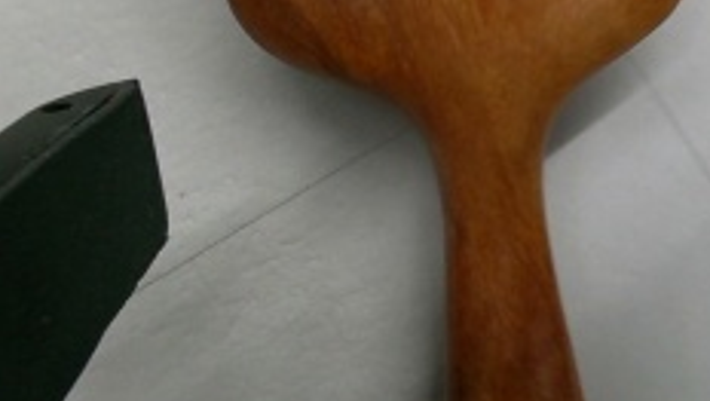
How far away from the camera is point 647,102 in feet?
0.439

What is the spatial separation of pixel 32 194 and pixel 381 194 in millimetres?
74

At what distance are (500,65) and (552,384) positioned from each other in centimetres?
4.8

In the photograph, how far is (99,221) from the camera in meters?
0.079

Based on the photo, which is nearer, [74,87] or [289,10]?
[289,10]

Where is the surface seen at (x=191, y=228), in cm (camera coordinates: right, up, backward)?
(-3.1, -0.5, -13.3)

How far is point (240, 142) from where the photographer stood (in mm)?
135

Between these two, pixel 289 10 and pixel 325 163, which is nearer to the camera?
pixel 289 10

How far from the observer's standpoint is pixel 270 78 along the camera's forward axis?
5.37 inches

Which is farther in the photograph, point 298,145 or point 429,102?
point 298,145

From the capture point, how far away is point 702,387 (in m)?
0.127

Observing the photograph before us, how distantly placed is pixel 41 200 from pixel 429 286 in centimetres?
7.8

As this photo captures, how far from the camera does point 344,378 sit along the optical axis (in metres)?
0.129

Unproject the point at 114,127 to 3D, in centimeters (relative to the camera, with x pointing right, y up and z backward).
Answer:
(-2.7, 0.9, -8.1)

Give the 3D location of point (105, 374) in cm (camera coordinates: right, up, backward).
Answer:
(-4.5, -3.2, -13.0)

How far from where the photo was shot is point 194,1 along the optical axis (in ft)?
0.454

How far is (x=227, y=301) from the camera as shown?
0.431 ft

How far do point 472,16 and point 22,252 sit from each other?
67mm

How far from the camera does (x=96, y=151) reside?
0.256 feet

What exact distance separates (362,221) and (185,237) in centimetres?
3.4
